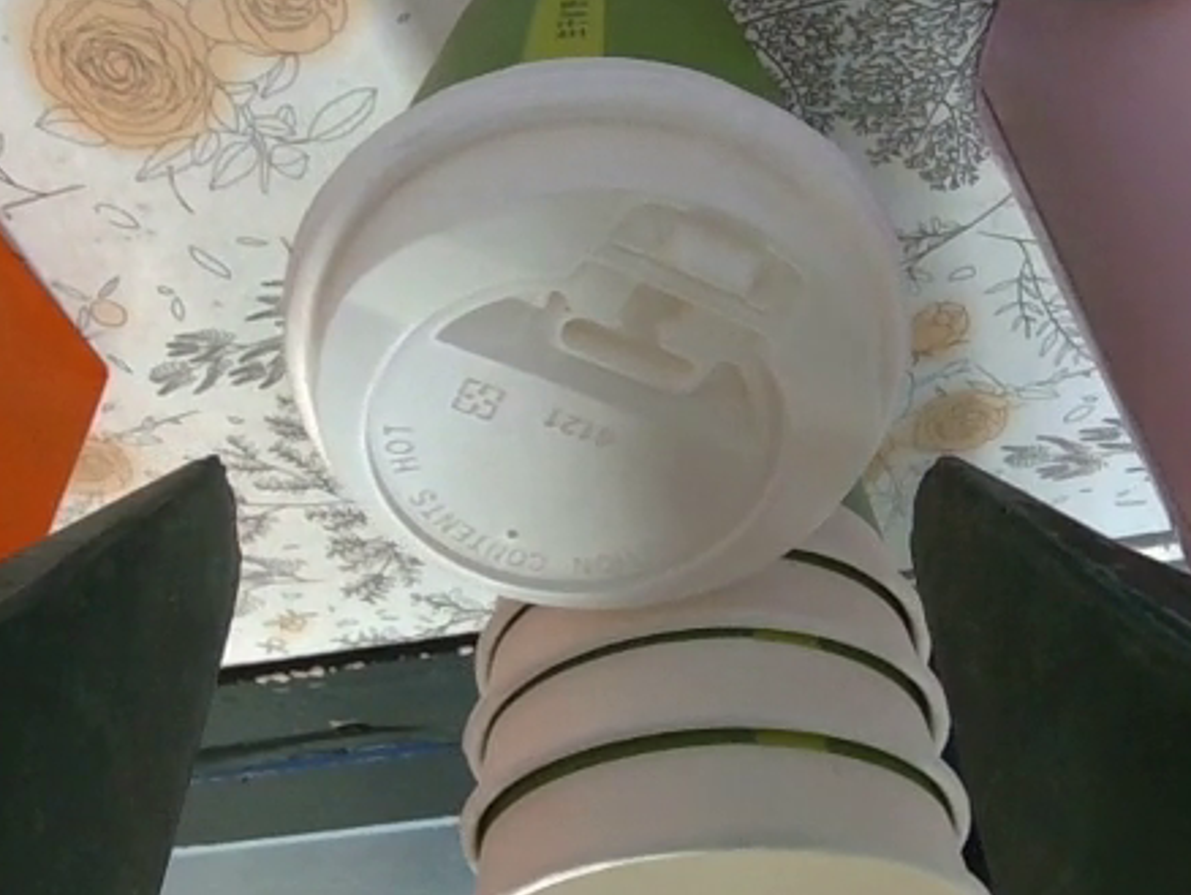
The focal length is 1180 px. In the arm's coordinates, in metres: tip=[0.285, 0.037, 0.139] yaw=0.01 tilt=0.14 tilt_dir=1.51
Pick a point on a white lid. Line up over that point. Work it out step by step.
White lid: pixel (596, 306)
Going straight down, the gripper lands at: (572, 395)
Offset right in the image: about 0.003 m
Offset up in the image: about 0.014 m
Image right, in the arm's axes = (cos(yaw), sin(yaw)) = (cos(0.01), sin(0.01)) = (1.000, 0.010)
Image up, in the arm's axes = (-sin(yaw), cos(yaw)) = (-0.010, 1.000)
Move = offset right * image right + offset up * image up = 0.003 * (1.000, 0.010) + 0.014 * (-0.010, 1.000) = (0.003, 0.014) m
New position = tip + move = (0.285, 0.037) + (0.003, 0.014) = (0.288, 0.051) m
Distance to move = sqrt(0.003^2 + 0.014^2) = 0.014 m
Lined up already (within 0.02 m)? 0.014 < 0.02, so yes
